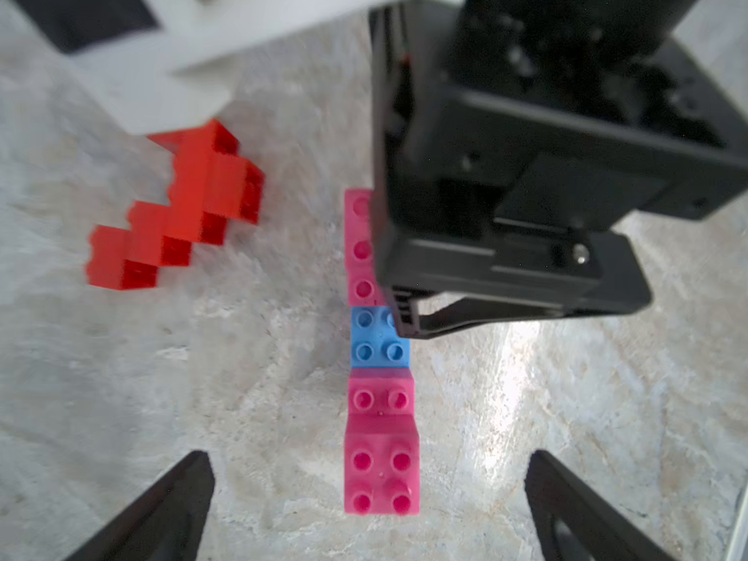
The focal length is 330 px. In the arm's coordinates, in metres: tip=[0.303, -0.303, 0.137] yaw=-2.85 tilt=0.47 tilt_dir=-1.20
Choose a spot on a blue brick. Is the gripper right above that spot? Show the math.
Blue brick: at (378, 350)
Spot straight below the gripper: (375, 391)
Gap right in the image ≈ 0.001 m
Gap up in the image ≈ 0.013 m
Image right, in the arm's axes = (cos(yaw), sin(yaw)) = (cos(-2.85), sin(-2.85)) = (-0.958, -0.287)
Image up, in the arm's axes = (-sin(yaw), cos(yaw)) = (0.287, -0.958)
Move = gap right · image right + gap up · image up = 0.001 · (-0.958, -0.287) + 0.013 · (0.287, -0.958) = (0.003, -0.013) m
New position = tip + move = (0.303, -0.303) + (0.003, -0.013) = (0.306, -0.316) m
Length of the move = √(0.003² + (-0.013)²) = 0.013 m
Lined up (within 0.02 m)? 0.013 < 0.02, so yes
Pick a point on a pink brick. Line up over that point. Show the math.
Pink brick: at (382, 439)
Spot straight below the gripper: (375, 391)
Gap right in the image ≈ 0.003 m
Gap up in the image ≈ -0.014 m
Image right, in the arm's axes = (cos(yaw), sin(yaw)) = (cos(-2.85), sin(-2.85)) = (-0.958, -0.287)
Image up, in the arm's axes = (-sin(yaw), cos(yaw)) = (0.287, -0.958)
Move = gap right · image right + gap up · image up = 0.003 · (-0.958, -0.287) + (-0.014) · (0.287, -0.958) = (-0.007, 0.013) m
New position = tip + move = (0.303, -0.303) + (-0.007, 0.013) = (0.296, -0.290) m
Length of the move = √((-0.007)² + 0.013²) = 0.015 m
Lined up to begin with (within 0.02 m)? 0.015 < 0.02, so yes
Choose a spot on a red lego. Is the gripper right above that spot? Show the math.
Red lego: at (112, 272)
Spot straight below the gripper: (375, 391)
Gap right in the image ≈ -0.145 m
Gap up in the image ≈ 0.053 m
Image right, in the arm's axes = (cos(yaw), sin(yaw)) = (cos(-2.85), sin(-2.85)) = (-0.958, -0.287)
Image up, in the arm's axes = (-sin(yaw), cos(yaw)) = (0.287, -0.958)
Move = gap right · image right + gap up · image up = -0.145 · (-0.958, -0.287) + 0.053 · (0.287, -0.958) = (0.154, -0.009) m
New position = tip + move = (0.303, -0.303) + (0.154, -0.009) = (0.457, -0.312) m
Length of the move = √(0.154² + (-0.009)²) = 0.154 m
Lined up (within 0.02 m)? 0.154 ≥ 0.02, so no
